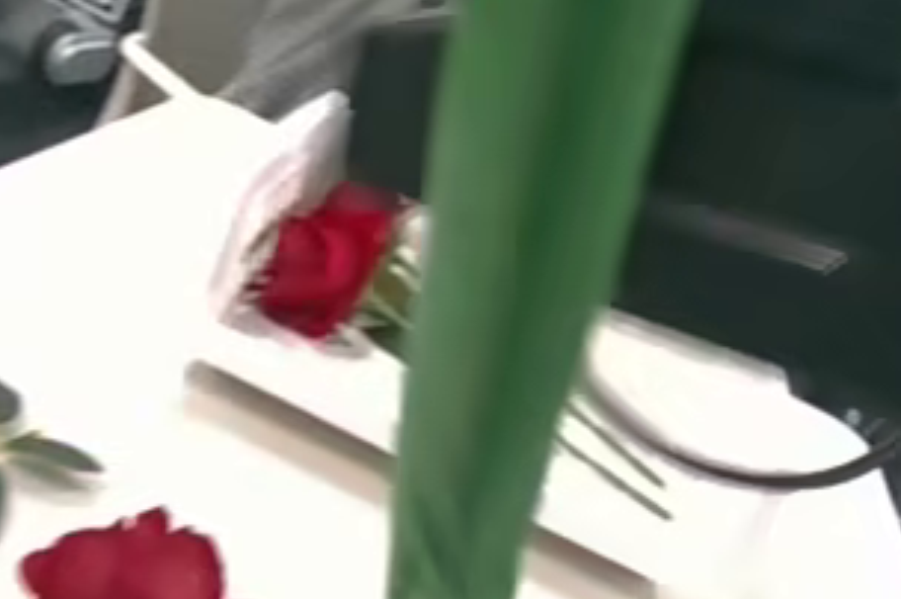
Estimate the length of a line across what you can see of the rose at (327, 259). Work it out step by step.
True size ≈ 6.5 cm
Opposite edges: (279, 235), (371, 281)
Size in the image = √((371 − 279)² + (281 − 235)²) = 103 px
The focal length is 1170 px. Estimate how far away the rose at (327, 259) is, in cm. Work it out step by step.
Distance from the camera = focal length × true size ÷ size in the image = 1170 × 6.5 ÷ 103 = 73.8 cm
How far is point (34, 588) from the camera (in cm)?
42.0
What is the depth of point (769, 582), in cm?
76.4
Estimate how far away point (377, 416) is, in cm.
65.3
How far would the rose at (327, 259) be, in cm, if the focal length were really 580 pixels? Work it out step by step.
Distance from the camera = focal length × true size ÷ size in the image = 580 × 6.5 ÷ 103 = 36.6 cm
